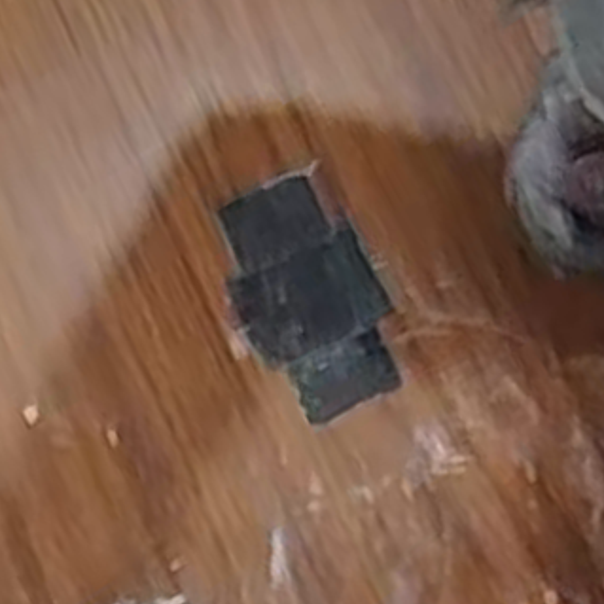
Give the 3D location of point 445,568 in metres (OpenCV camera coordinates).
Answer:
(0.064, 0.119, 0.648)

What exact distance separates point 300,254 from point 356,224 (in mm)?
30

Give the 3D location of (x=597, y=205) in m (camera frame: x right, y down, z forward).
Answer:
(0.134, -0.044, 0.659)

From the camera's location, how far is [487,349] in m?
0.669

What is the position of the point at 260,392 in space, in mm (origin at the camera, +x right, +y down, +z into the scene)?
(-19, 42, 666)

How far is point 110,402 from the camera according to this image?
665mm

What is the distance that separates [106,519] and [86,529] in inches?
0.40

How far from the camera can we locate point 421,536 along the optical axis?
0.651m

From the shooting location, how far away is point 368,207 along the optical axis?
684mm

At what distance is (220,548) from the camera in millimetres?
649

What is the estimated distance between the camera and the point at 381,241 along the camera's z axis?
2.232ft

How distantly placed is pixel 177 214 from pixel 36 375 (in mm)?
99

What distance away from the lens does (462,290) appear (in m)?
0.675

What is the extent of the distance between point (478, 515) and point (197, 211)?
191mm

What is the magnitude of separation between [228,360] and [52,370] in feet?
0.265

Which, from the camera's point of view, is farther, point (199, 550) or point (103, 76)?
point (103, 76)

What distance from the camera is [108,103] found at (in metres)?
0.717

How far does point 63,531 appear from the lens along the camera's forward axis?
648mm

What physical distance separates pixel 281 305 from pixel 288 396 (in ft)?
0.141
